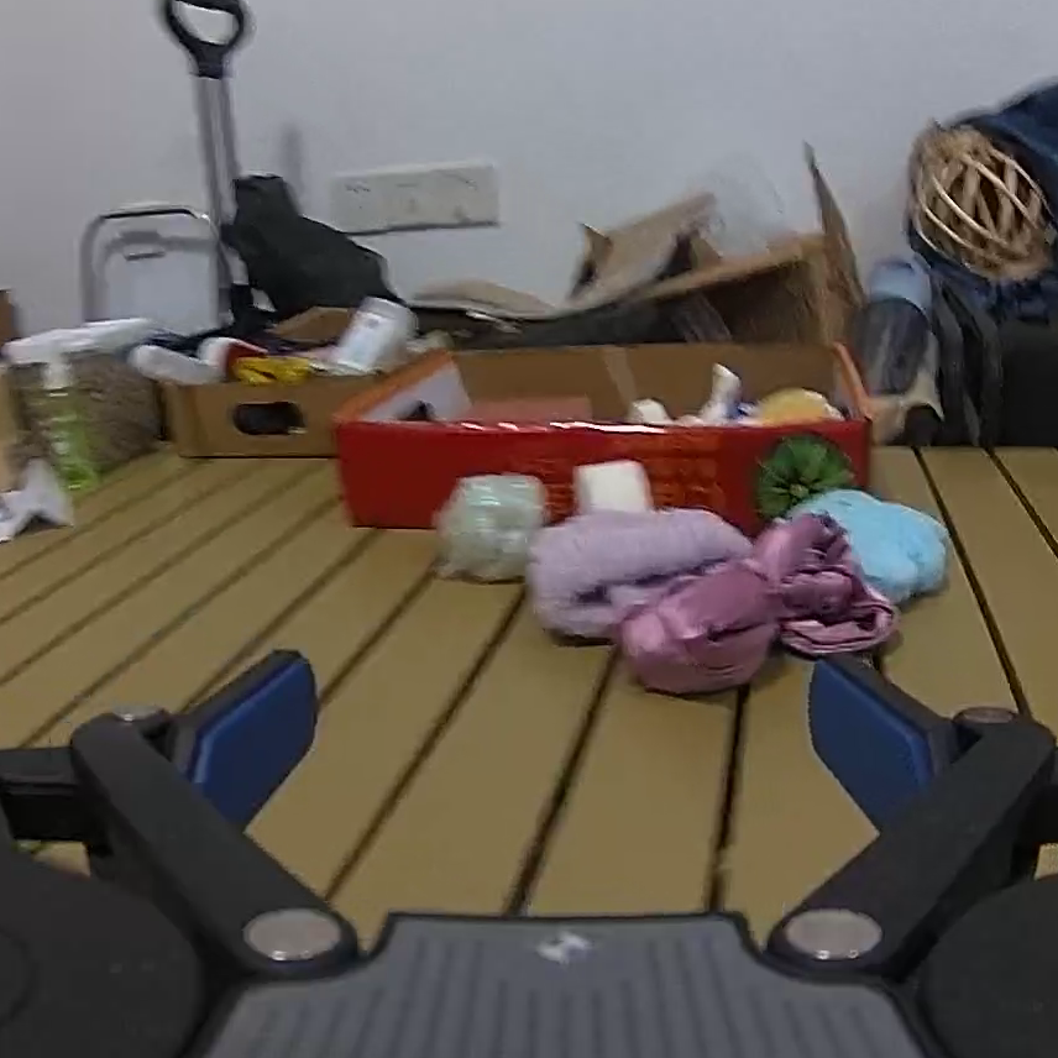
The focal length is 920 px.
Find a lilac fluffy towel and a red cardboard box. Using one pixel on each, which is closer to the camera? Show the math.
Lilac fluffy towel: at (626, 565), depth ~ 42.8 cm
Red cardboard box: at (483, 451), depth ~ 55.0 cm
Comparison: 42.8 < 55.0
Closer to the camera: lilac fluffy towel
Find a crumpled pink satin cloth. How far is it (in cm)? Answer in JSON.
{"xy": [726, 606], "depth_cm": 36.4}
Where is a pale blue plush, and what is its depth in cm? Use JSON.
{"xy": [885, 539], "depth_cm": 43.5}
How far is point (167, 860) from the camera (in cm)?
6.4
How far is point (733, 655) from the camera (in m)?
0.363
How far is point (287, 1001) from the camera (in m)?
0.047
